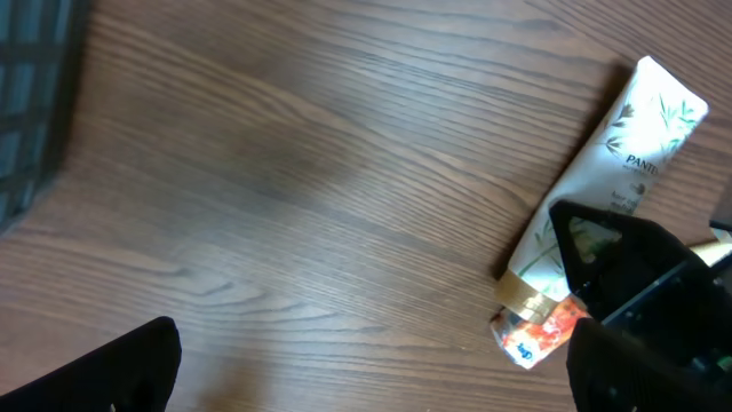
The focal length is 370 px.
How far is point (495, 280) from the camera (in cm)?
33.9
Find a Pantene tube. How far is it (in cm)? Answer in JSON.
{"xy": [611, 175], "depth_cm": 28.1}
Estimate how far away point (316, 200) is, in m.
0.295
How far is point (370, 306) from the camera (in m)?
0.334
